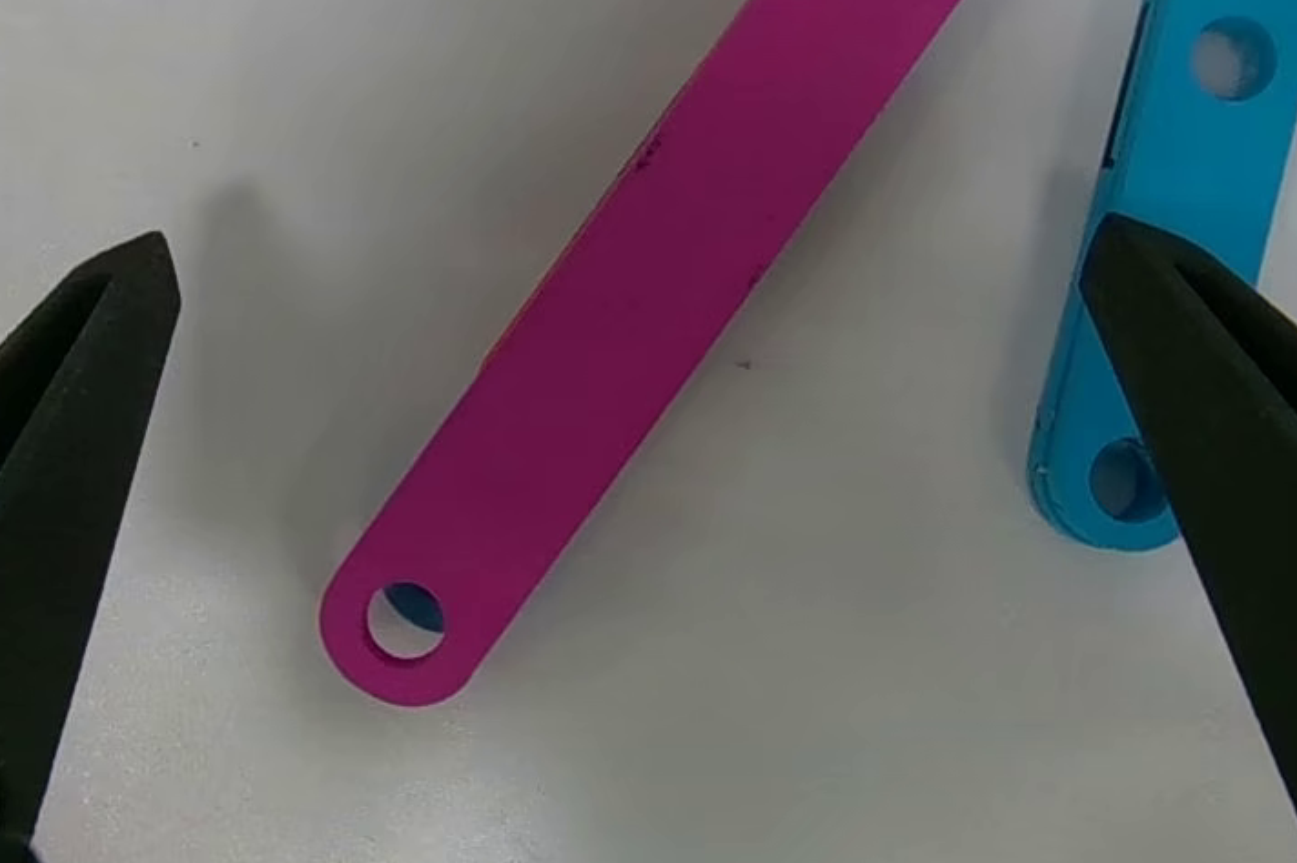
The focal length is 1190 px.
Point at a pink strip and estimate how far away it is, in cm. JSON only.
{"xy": [720, 184], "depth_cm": 13.3}
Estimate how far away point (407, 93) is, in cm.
14.5
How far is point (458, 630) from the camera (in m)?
0.13
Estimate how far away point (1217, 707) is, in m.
0.14
